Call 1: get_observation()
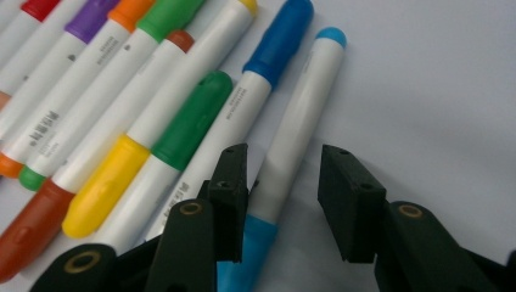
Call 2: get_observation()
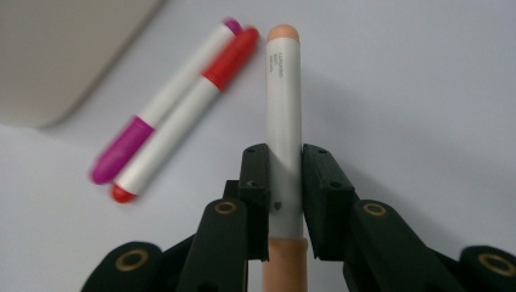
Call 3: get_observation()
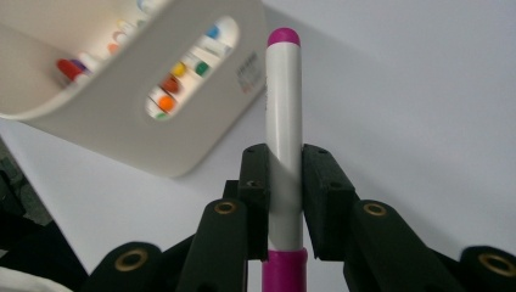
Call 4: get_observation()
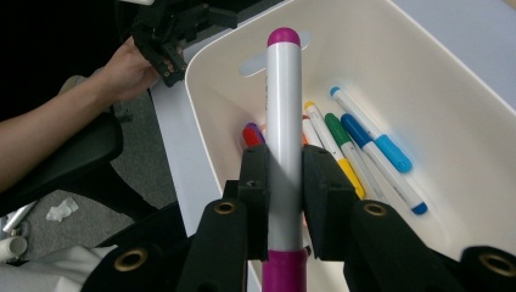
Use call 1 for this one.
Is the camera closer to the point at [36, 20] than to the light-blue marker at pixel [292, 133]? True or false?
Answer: false
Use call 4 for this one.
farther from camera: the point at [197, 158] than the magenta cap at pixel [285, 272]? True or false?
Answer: true
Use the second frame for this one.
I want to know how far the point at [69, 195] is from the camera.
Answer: about 6.7 in
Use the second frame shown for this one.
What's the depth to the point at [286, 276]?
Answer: about 3.3 in
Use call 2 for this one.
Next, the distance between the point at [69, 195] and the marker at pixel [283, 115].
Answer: about 6.2 in
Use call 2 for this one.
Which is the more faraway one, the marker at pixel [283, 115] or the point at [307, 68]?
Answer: the point at [307, 68]
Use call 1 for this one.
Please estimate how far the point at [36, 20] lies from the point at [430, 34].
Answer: about 8.0 in
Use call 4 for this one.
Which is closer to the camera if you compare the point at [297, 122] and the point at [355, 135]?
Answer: the point at [297, 122]
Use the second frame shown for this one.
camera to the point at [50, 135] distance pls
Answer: about 7.3 in
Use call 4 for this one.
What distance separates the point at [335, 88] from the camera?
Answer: about 13.2 in
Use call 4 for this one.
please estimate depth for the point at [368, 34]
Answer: about 10.1 in
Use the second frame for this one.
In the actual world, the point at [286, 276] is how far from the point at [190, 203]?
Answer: about 3.6 in
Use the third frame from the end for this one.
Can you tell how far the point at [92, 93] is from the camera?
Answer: about 7.5 in
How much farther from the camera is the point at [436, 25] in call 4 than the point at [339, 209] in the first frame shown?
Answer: 10.6 in
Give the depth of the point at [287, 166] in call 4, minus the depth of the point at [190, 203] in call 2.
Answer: -2.4 in
